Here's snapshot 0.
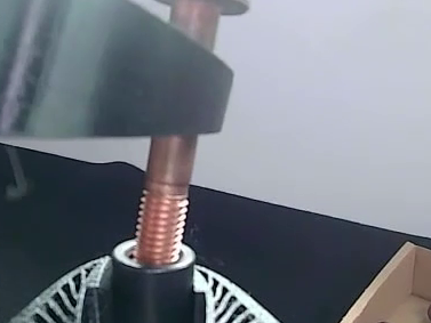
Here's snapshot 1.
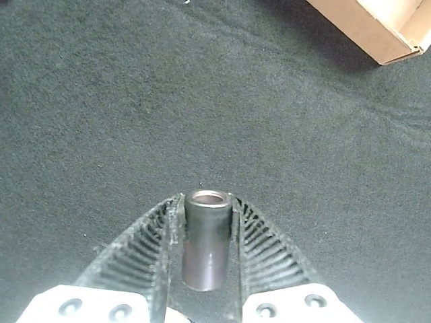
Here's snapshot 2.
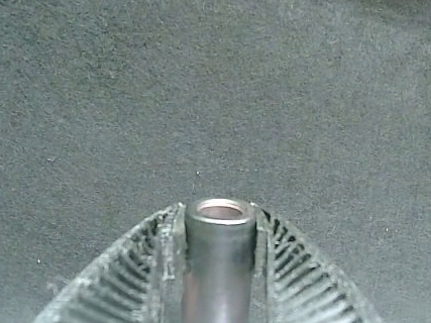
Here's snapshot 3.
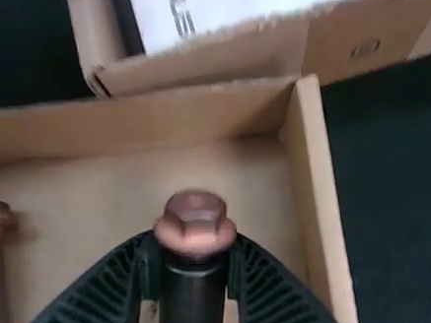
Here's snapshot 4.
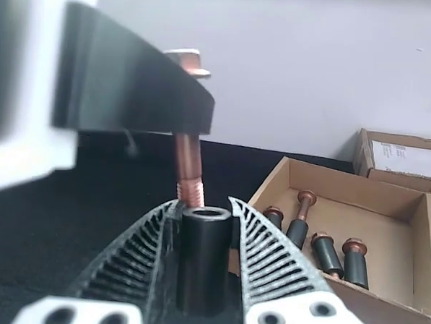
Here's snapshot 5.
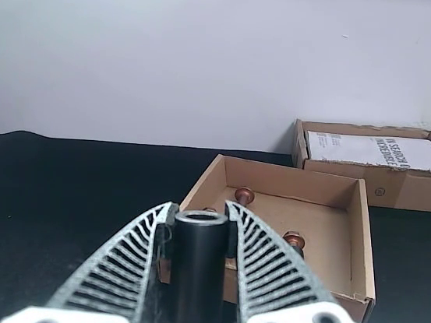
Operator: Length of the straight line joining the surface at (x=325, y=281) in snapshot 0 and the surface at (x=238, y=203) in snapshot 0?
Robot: I get 155 millimeters.
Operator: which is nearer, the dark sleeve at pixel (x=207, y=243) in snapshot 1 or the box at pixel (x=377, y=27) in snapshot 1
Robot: Looks like the dark sleeve.
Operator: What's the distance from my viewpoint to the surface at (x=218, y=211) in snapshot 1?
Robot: Somewhere near 125 millimeters.
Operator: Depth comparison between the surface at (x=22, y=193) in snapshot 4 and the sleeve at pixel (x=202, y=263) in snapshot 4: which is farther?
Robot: My answer is the surface at (x=22, y=193) in snapshot 4.
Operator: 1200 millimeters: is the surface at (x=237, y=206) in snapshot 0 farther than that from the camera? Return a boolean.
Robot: False
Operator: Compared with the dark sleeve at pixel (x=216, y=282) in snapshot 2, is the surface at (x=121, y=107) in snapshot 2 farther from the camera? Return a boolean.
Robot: True
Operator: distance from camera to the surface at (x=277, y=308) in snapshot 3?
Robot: I'd say 98 millimeters.
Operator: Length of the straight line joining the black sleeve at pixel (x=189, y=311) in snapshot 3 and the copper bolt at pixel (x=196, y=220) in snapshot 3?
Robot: Somewhere around 25 millimeters.
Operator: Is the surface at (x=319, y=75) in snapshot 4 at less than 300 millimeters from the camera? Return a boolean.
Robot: False
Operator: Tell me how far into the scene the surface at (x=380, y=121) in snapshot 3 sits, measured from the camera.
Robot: Looks like 172 millimeters.
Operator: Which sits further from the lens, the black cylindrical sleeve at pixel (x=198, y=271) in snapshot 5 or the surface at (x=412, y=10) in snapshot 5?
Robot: That would be the surface at (x=412, y=10) in snapshot 5.
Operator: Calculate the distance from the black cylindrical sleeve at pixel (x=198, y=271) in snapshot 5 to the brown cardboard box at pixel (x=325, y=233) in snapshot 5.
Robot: Around 259 millimeters, point to point.
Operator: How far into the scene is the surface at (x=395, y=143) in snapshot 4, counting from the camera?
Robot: Around 430 millimeters.
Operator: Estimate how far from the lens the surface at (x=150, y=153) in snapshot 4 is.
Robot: The camera is 516 millimeters from the surface at (x=150, y=153) in snapshot 4.
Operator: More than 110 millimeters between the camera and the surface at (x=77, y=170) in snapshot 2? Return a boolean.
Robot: True
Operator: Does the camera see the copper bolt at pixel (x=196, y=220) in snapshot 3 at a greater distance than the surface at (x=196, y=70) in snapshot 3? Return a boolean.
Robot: False
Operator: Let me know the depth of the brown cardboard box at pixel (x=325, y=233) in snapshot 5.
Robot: The camera is 348 millimeters from the brown cardboard box at pixel (x=325, y=233) in snapshot 5.
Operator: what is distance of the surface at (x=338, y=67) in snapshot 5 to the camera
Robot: 416 millimeters, roughly.
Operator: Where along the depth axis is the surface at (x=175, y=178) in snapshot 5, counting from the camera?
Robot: About 447 millimeters from the camera.
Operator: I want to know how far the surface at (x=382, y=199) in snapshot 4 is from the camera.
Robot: It's about 360 millimeters away.
